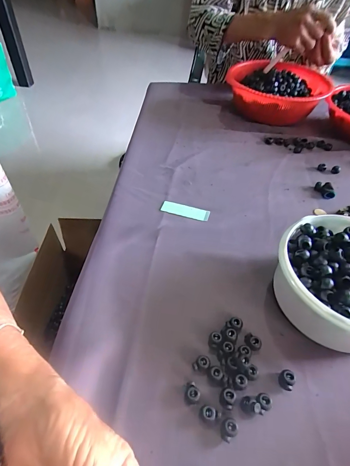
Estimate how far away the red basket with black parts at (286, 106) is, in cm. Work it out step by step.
Edges: (225, 79), (334, 89)
Physical size: about 26.6 cm
Size in pixels = sqrt((334 - 225)^2 + (89 - 79)^2) = 109 px
Focal length: about 290 px
Distance from the camera = focal length * physical size / size in pixels = 290 * 26.6 / 109 = 70.8 cm
